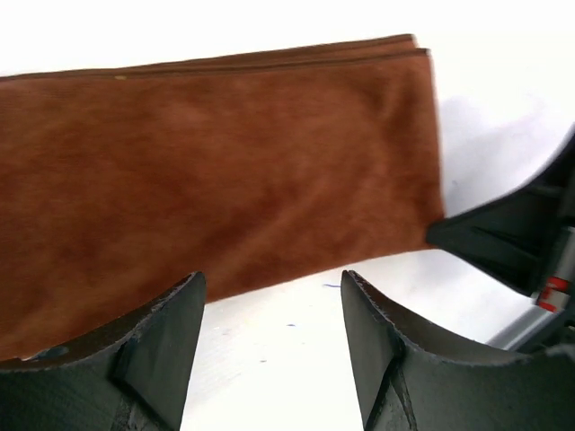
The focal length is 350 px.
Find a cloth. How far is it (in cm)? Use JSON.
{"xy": [146, 175], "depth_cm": 19.6}
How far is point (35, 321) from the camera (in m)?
0.19
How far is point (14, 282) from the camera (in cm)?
17.9
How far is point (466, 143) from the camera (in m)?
0.30
